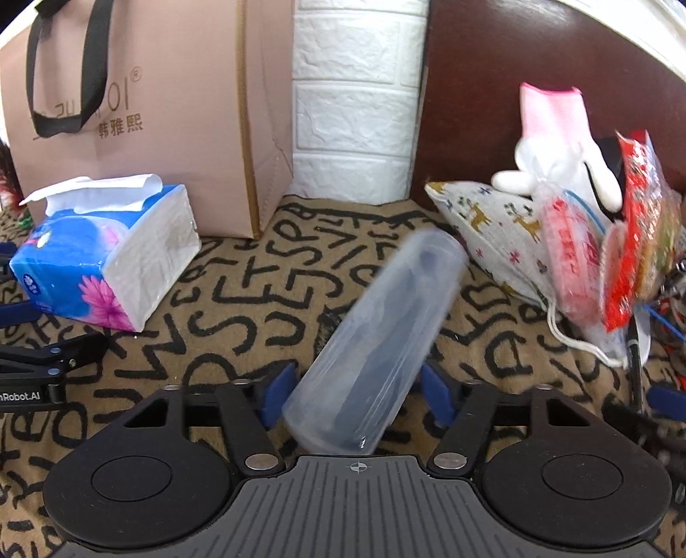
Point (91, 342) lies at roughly 6 in from the camera.
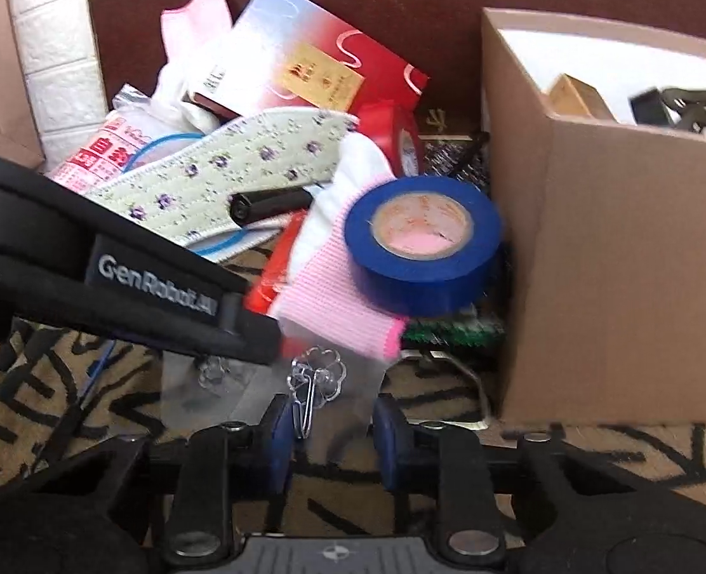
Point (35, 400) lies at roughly 7 in from the camera.
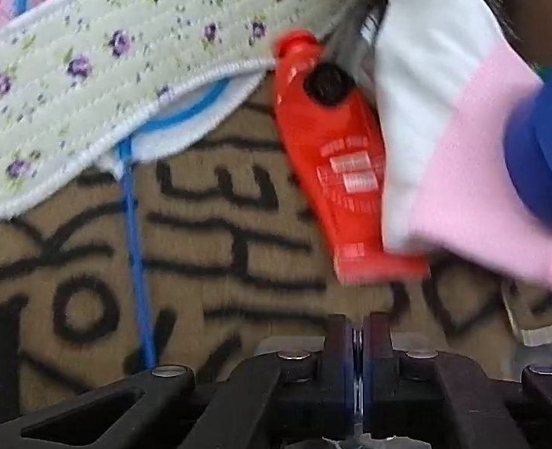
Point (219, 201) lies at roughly 8 in from the camera.
